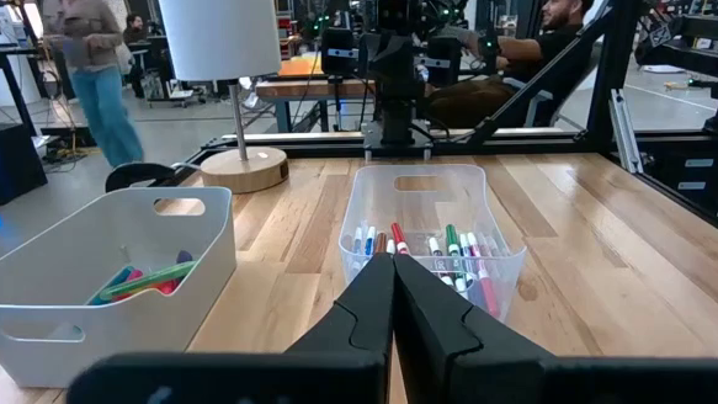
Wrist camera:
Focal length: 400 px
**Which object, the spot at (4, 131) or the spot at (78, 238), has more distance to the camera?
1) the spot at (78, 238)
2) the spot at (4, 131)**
2

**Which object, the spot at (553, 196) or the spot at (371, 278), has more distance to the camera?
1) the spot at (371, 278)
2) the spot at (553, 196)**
2

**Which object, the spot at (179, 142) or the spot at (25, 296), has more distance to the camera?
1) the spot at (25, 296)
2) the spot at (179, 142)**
2

